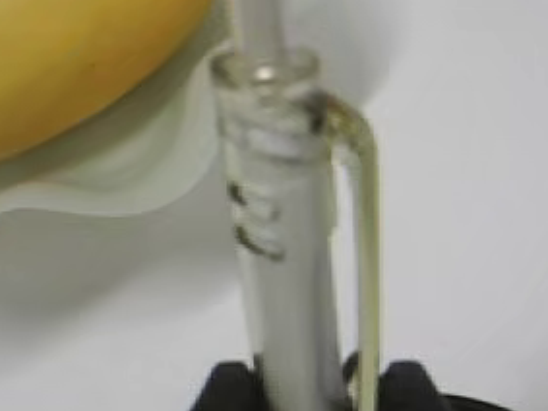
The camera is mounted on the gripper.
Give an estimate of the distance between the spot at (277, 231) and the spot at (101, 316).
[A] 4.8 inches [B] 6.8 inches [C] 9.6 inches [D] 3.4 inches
[B] 6.8 inches
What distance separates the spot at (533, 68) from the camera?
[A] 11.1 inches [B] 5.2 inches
[A] 11.1 inches
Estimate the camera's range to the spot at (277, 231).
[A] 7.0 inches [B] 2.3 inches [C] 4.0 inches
[C] 4.0 inches
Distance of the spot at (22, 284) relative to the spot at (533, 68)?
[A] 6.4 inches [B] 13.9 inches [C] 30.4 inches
[A] 6.4 inches
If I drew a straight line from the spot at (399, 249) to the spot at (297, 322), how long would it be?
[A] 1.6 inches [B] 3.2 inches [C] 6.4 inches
[C] 6.4 inches
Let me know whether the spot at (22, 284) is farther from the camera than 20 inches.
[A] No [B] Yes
[A] No
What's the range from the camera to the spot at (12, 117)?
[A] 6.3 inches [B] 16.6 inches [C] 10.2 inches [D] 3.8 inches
[C] 10.2 inches
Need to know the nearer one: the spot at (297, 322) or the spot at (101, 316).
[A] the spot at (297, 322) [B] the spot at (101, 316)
[A] the spot at (297, 322)
